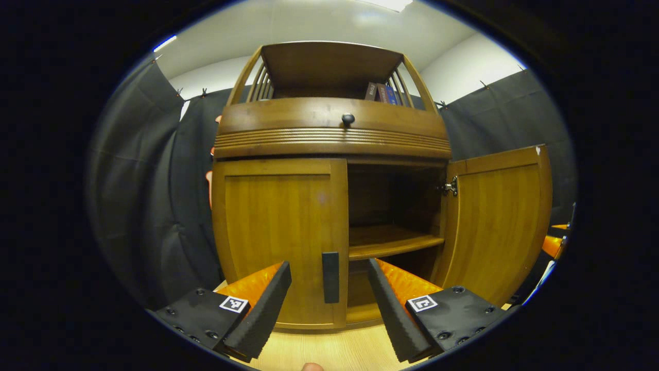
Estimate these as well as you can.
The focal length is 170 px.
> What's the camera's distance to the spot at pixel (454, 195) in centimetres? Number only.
29.1
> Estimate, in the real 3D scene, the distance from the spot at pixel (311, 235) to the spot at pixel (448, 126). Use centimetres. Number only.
125.6
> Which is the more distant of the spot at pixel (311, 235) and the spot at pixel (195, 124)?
spot at pixel (195, 124)
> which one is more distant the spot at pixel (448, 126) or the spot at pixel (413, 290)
spot at pixel (448, 126)
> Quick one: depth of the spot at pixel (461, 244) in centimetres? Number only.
25.6
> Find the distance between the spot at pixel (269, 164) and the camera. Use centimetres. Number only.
27.9
